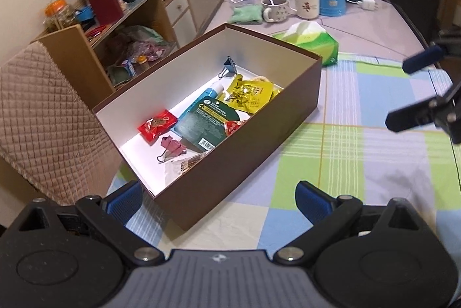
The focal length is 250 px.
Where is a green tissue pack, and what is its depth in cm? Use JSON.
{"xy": [308, 34], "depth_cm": 51.3}
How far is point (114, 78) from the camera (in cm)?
113.4
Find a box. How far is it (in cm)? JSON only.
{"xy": [176, 80], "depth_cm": 50.6}
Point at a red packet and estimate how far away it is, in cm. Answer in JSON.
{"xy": [160, 124], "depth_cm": 48.5}
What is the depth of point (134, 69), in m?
1.241
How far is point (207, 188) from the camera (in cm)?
32.5
